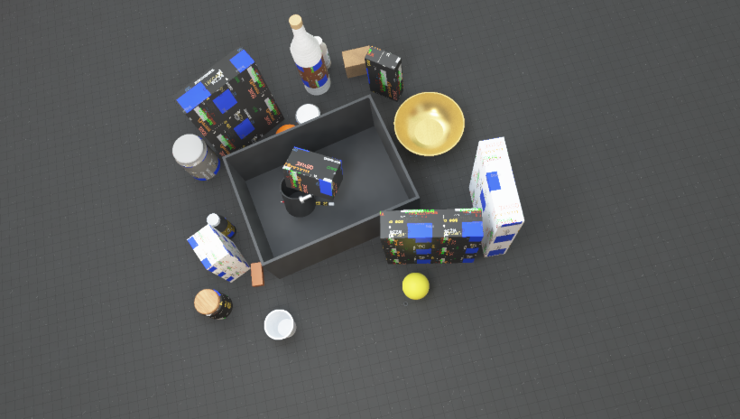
- Please report the distance between the lens and the cup at (280, 324).
A: 2.9 ft
B: 1.8 ft
C: 4.8 ft
- C
- Please report the distance between the lens and the box at (384, 73).
A: 4.9 ft
B: 2.7 ft
C: 0.8 ft
D: 1.5 ft
- A
- Please report the distance between the lens and the jar at (213, 304).
A: 4.5 ft
B: 2.9 ft
- A
